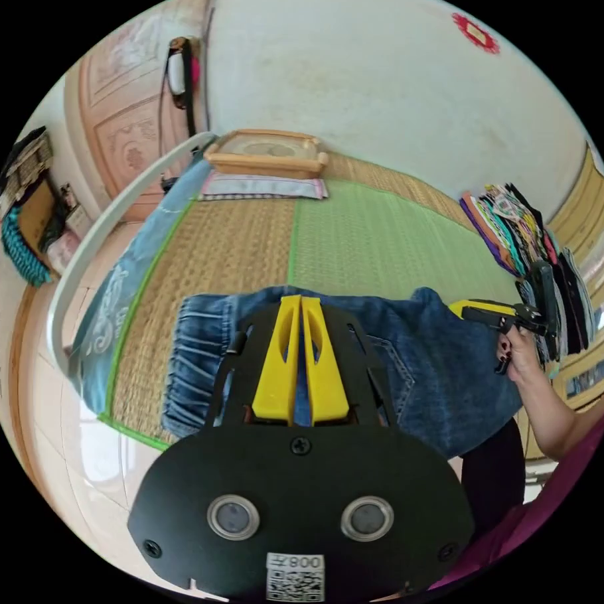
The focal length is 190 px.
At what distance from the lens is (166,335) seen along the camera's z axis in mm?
336

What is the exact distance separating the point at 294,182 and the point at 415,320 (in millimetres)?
624

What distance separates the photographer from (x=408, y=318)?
0.424 m

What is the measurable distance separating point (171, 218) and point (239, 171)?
0.320 m

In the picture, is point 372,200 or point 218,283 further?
point 372,200

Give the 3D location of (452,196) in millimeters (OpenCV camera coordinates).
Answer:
(1171, -826, 1031)

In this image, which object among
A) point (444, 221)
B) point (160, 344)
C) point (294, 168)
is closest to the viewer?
point (160, 344)

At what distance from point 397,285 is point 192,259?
1.911ft

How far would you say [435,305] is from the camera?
18.22 inches

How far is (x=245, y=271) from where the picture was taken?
44.8cm

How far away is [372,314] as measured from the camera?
0.353m

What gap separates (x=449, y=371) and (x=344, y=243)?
486 mm

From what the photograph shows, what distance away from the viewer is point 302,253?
50.5cm

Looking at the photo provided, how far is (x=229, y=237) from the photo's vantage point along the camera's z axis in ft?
1.610

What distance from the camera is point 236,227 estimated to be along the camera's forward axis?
0.511 meters

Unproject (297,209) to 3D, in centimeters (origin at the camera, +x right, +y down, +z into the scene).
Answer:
(-1.5, -31.6, 59.4)

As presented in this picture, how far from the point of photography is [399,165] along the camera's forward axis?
3.090 ft

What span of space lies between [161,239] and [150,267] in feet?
0.343

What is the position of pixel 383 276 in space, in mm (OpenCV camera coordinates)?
(245, -77, 524)

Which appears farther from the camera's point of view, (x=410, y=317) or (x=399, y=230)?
(x=399, y=230)

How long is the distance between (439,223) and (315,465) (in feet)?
3.670

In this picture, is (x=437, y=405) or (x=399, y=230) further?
(x=399, y=230)

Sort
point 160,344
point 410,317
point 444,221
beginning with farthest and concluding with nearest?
point 444,221, point 410,317, point 160,344
